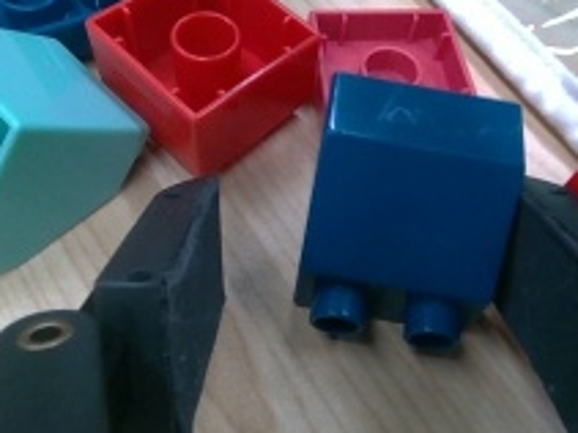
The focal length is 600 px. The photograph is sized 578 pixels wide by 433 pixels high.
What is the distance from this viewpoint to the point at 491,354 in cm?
10.7

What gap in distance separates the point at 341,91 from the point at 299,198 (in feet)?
0.14

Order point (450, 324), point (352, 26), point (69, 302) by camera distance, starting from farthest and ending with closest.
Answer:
point (352, 26) > point (69, 302) > point (450, 324)

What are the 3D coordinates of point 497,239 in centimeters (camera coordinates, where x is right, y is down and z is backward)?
(2.8, 0.3, -7.9)

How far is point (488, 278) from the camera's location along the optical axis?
0.265 feet

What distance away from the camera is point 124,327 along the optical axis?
0.07 m

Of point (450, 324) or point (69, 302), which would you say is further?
point (69, 302)

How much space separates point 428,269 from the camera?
0.266ft

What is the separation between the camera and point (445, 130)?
78mm

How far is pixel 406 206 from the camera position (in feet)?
0.26

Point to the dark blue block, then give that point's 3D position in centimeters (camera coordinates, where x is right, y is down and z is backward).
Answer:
[412,201], at (1.6, -0.2, -7.9)

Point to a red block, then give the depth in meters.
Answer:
(204, 56), 0.120 meters

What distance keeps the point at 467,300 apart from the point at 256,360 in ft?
0.13

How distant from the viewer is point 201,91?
115mm

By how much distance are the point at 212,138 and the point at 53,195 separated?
1.14 inches

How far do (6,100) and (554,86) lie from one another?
11.0cm

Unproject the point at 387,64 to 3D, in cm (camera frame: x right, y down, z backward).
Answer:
(2.1, -3.3, -12.6)

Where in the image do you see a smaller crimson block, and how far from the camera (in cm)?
(393,56), 12.4 cm

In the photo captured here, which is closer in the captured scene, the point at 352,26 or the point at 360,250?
the point at 360,250

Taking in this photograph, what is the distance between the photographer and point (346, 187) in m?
0.09
